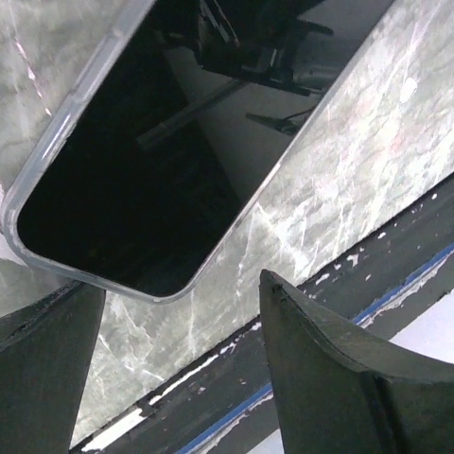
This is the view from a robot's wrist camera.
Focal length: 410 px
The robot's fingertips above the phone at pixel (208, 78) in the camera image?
No.
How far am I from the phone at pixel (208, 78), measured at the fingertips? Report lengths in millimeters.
69mm.
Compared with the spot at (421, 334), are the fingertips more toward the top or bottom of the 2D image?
Top.
